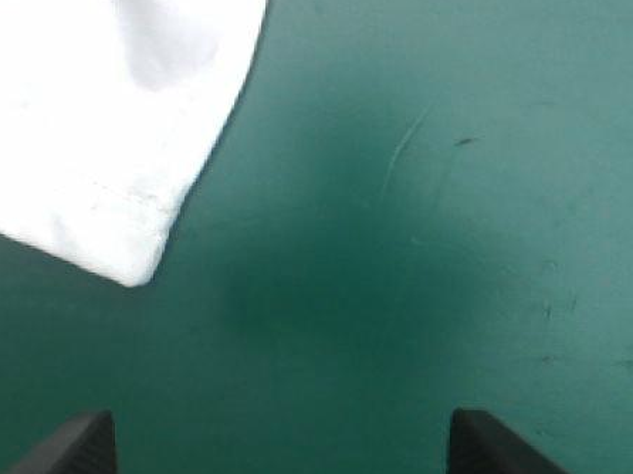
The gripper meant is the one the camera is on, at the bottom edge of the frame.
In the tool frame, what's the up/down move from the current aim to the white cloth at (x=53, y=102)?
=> Move 5.1 cm up.
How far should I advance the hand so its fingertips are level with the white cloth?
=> About 7.8 cm along the axis.
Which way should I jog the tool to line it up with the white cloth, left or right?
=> For the white cloth, it's left.
